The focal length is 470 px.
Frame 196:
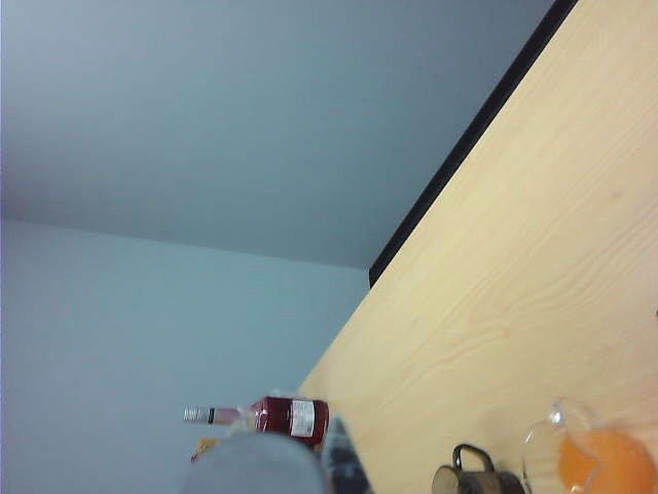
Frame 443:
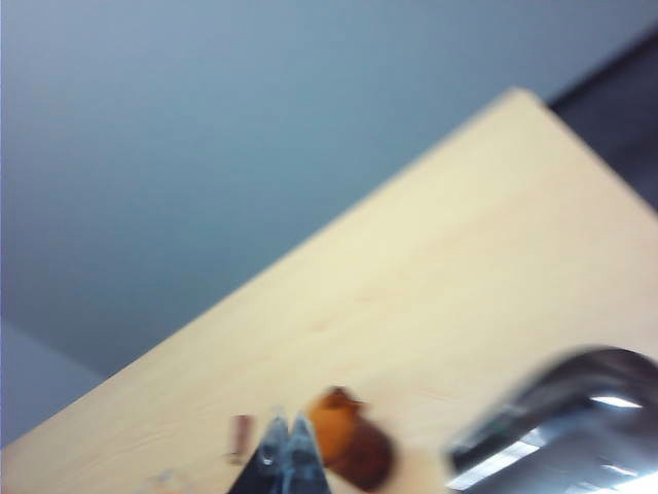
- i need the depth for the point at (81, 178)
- 178 cm
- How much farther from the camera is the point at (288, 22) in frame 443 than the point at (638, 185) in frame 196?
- 116 cm
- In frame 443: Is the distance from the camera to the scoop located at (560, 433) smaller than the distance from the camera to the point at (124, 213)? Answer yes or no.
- yes
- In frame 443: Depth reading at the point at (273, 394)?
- 53 cm
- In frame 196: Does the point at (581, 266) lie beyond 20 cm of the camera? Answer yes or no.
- yes
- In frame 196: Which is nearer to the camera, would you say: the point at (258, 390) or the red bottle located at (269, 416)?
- the red bottle located at (269, 416)
